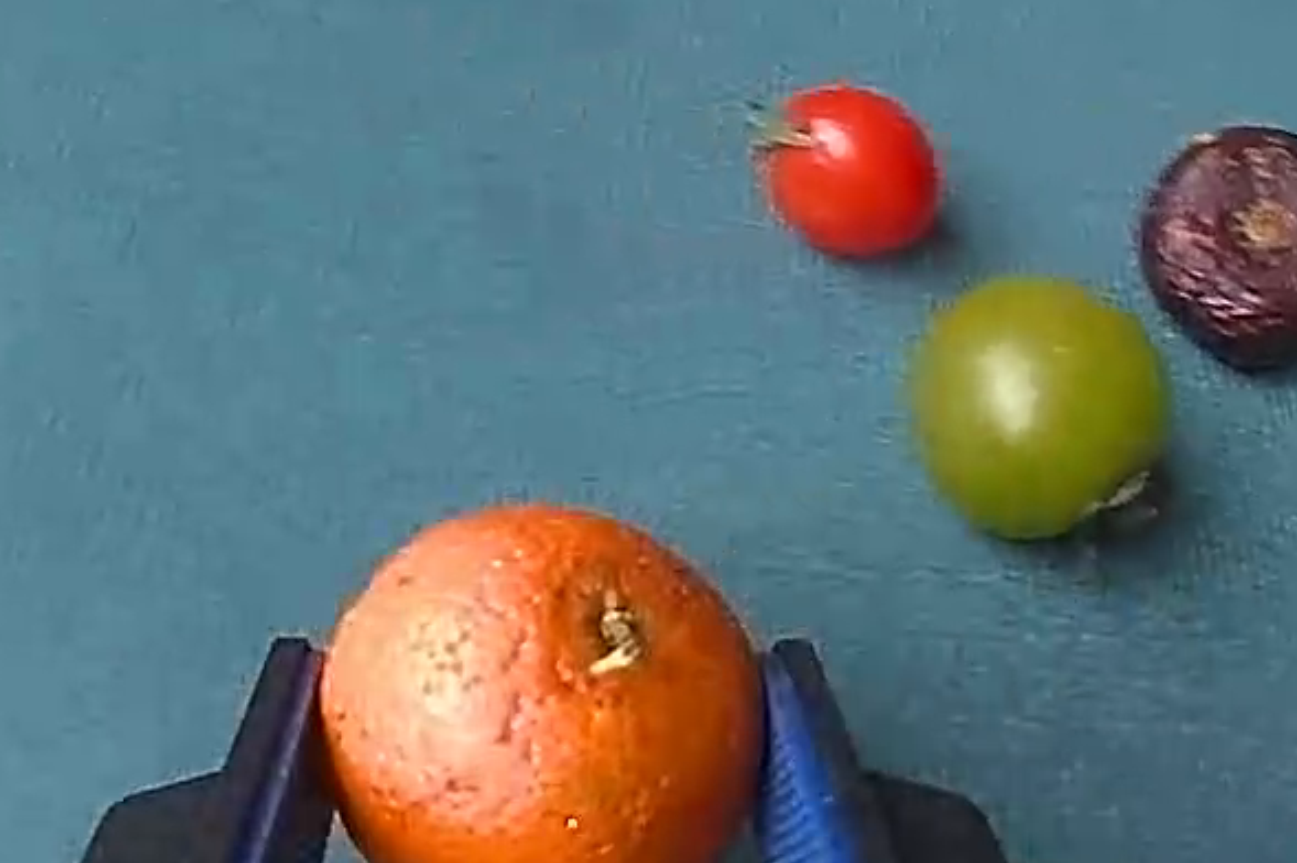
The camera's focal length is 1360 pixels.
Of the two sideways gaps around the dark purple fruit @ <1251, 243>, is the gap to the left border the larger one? yes
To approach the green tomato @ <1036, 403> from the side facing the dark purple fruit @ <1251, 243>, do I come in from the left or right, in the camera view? right
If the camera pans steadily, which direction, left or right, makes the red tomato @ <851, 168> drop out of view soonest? left
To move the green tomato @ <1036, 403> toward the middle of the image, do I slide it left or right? left
